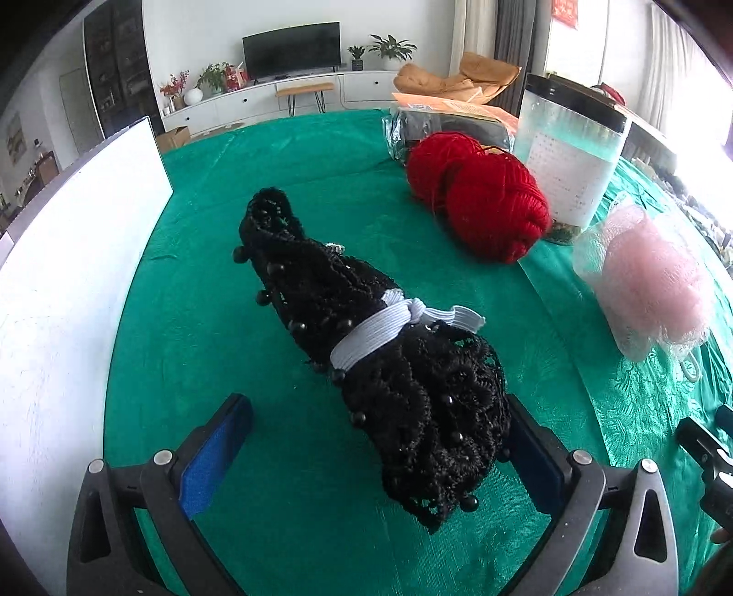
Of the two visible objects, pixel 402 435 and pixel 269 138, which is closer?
pixel 402 435

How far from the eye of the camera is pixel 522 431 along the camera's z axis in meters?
0.079

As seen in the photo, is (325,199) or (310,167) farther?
(310,167)

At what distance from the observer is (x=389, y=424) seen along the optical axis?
69mm

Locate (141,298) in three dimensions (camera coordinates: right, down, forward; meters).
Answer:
(-0.156, -0.011, 0.145)

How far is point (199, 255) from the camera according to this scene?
166 millimetres

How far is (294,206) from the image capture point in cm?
19.6

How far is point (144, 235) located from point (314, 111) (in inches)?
100.21

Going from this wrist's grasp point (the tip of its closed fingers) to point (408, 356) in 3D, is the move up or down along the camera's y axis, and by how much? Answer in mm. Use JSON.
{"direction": "up", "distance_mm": 23}

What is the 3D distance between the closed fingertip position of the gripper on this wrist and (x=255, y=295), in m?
0.079

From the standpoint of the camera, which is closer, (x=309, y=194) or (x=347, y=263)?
(x=347, y=263)

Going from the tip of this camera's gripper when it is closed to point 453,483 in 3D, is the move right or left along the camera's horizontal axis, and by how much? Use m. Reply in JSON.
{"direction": "right", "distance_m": 0.022}

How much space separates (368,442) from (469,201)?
0.127 metres

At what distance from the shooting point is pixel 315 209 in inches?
7.54

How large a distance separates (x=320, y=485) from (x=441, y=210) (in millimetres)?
170

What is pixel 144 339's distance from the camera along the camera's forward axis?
127mm

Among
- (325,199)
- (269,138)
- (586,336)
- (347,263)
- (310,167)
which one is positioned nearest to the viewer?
(347,263)

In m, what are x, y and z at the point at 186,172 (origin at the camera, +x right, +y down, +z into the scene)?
(-0.229, -0.178, 0.264)

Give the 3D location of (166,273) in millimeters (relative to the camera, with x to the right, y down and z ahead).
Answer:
(-142, -29, 158)

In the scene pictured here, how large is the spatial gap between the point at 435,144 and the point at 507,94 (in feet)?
8.344

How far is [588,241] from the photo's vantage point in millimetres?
132

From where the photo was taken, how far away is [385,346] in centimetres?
8.0

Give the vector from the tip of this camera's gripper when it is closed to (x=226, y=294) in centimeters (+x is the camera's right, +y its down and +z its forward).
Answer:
(-8.2, -4.7, 1.5)

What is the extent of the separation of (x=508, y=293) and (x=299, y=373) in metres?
0.118

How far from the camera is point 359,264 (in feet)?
0.306

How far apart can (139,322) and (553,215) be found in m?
0.287

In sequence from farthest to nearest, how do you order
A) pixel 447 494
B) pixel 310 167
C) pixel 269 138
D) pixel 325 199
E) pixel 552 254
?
pixel 269 138 → pixel 310 167 → pixel 325 199 → pixel 552 254 → pixel 447 494
